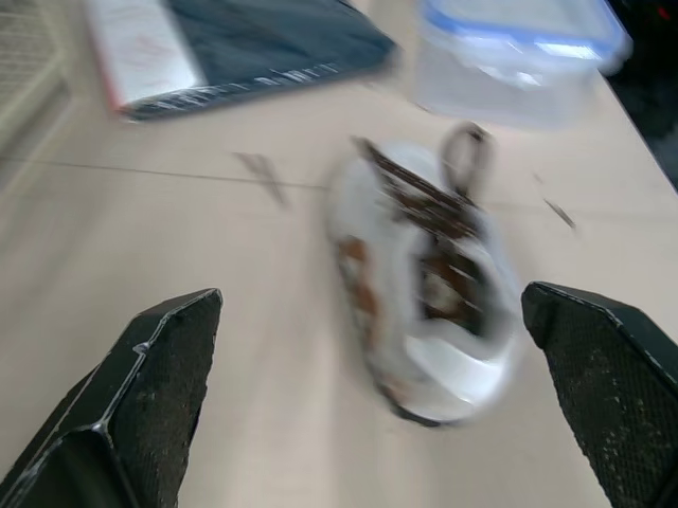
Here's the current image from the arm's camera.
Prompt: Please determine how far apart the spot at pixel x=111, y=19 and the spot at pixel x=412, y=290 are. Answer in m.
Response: Close to 0.315 metres.

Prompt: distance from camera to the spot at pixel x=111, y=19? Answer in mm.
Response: Around 304 millimetres.

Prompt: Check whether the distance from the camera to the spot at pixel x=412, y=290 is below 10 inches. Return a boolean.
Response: true

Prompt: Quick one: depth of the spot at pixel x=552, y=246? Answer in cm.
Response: I'd estimate 23.3 centimetres.

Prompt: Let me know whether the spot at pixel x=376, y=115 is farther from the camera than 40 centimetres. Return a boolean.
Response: false

